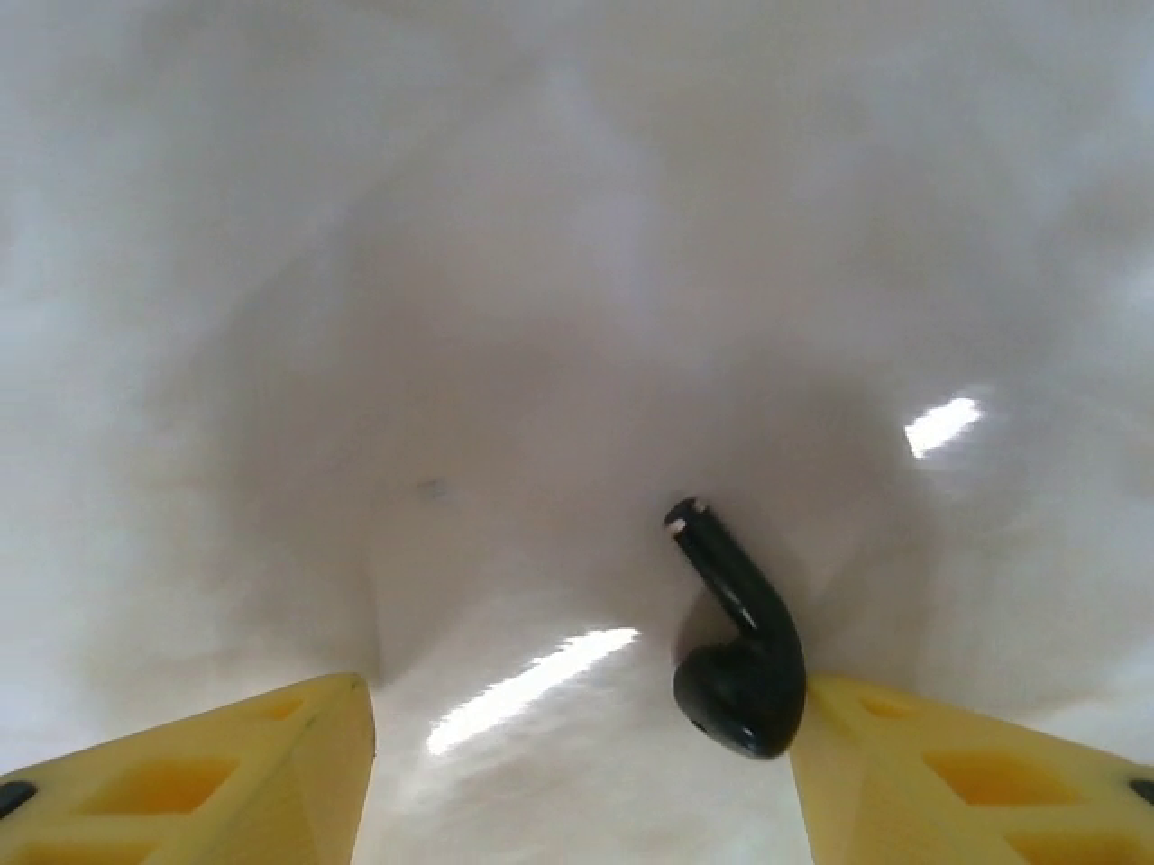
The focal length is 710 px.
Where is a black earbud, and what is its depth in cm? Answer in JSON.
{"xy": [740, 646], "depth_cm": 8.8}
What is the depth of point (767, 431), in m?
0.083
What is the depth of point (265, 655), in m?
0.099
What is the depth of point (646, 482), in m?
0.086
